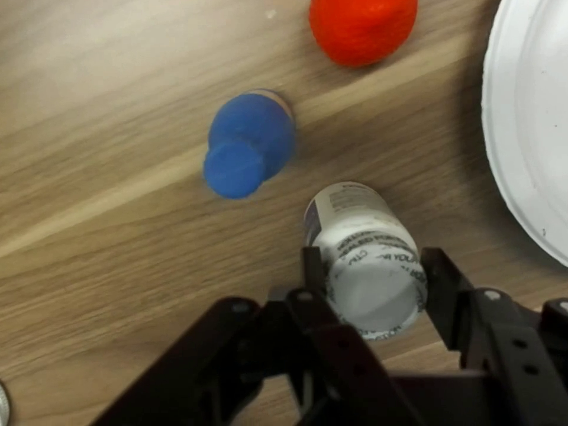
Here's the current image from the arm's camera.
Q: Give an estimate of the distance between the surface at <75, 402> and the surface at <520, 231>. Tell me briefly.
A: Just about 29.4 cm.
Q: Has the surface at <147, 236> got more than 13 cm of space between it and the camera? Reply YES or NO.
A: YES
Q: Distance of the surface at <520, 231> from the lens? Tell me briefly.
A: 23.8 cm from the camera.
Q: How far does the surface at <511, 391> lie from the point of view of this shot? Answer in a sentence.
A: I'd estimate 8.0 cm.
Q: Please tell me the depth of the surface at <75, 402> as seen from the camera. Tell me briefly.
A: About 28.5 cm.
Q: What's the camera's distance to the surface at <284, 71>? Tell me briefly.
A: 21.5 cm.
